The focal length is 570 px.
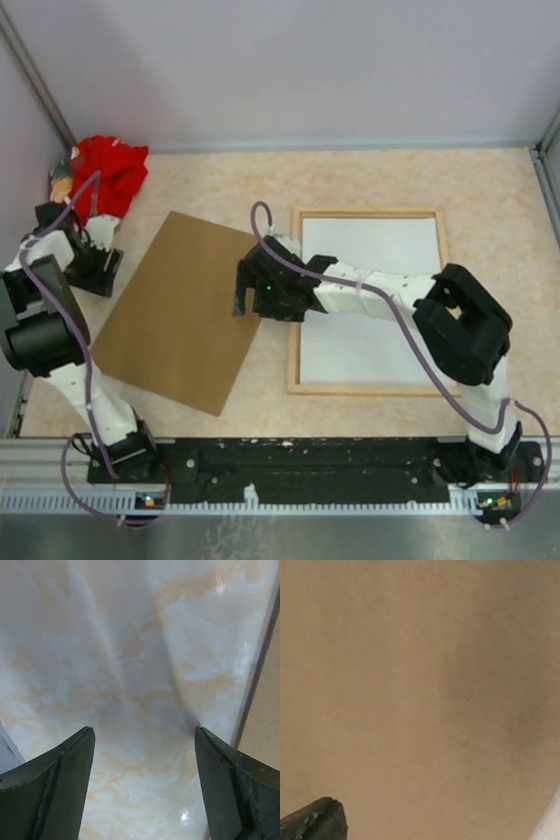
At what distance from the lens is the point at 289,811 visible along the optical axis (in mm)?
264

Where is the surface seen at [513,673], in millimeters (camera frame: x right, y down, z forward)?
(29, -8, 175)

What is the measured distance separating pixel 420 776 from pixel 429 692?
35 millimetres

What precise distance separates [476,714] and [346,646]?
0.178 feet

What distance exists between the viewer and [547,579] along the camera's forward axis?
0.16 m

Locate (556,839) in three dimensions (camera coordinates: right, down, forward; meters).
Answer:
(0.047, 0.048, 0.187)

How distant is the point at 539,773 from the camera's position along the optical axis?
0.18 m

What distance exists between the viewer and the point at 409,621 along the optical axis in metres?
0.19

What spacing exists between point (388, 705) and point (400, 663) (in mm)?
18

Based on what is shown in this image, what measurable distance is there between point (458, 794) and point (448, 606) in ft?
0.22

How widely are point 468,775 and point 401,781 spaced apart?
3.1 cm

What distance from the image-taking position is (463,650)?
182 millimetres

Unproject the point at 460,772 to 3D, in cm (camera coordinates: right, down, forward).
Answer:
(1.5, 2.6, 20.1)

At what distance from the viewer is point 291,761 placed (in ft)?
0.82

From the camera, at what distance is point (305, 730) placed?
0.24 metres

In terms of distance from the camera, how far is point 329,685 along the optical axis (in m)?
0.22

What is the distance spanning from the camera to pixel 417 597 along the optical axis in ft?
0.61

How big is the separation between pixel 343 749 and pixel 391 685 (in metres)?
0.04
